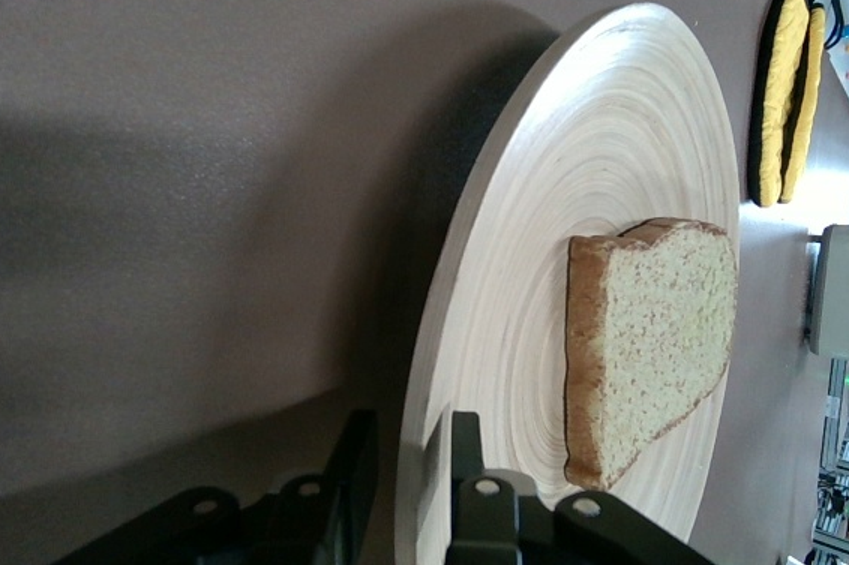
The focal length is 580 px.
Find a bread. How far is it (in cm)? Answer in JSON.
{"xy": [650, 307], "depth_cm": 27.7}
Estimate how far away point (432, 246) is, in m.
0.205
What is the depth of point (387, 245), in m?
0.188
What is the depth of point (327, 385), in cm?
17.3
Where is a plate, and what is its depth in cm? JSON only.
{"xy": [611, 140], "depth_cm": 25.2}
